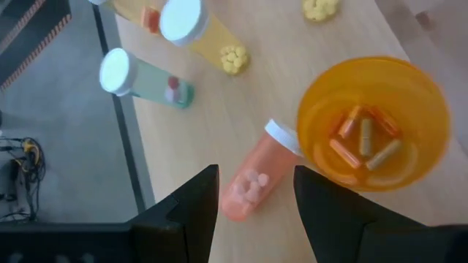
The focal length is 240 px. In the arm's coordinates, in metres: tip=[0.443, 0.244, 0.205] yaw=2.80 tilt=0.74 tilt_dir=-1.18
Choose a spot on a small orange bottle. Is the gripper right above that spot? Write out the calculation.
Small orange bottle: pixel (252, 185)
Going straight down, the gripper lands at: (283, 174)
Offset right in the picture ≈ -0.019 m
Offset up in the picture ≈ -0.007 m
Picture right, in the arm's axes = (cos(yaw), sin(yaw)) = (cos(2.80), sin(2.80)) = (-0.942, 0.335)
Picture up, in the arm's axes = (-sin(yaw), cos(yaw)) = (-0.335, -0.942)
Move = offset right · picture right + offset up · picture up = -0.019 · (-0.942, 0.335) + (-0.007) · (-0.335, -0.942) = (0.020, 0.000) m
Target = tip + move = (0.443, 0.244) + (0.020, 0.000) = (0.463, 0.244) m
Distance to move = √(0.020² + 0.000²) = 0.02000 m
Lined up (within 0.02 m)? 0.02000 ≥ 0.02, so no
